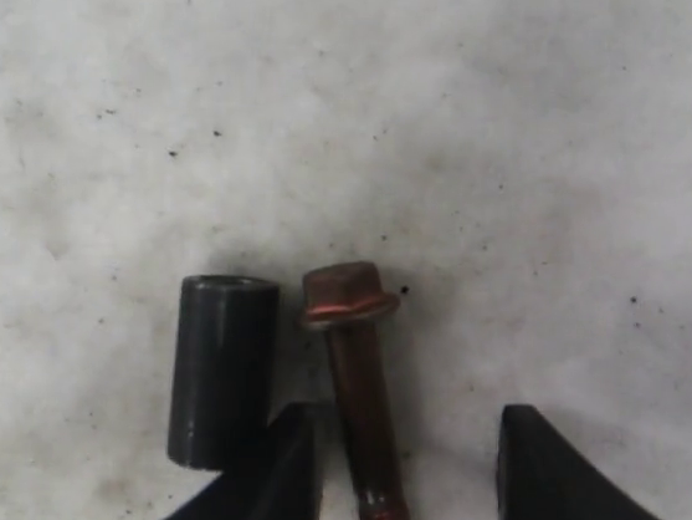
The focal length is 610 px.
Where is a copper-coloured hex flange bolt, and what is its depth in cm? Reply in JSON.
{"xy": [355, 373], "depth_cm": 11.3}
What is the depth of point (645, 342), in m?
0.121
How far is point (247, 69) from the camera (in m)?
0.118
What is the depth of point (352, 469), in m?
0.117
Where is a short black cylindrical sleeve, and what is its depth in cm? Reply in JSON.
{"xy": [225, 368], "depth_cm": 10.9}
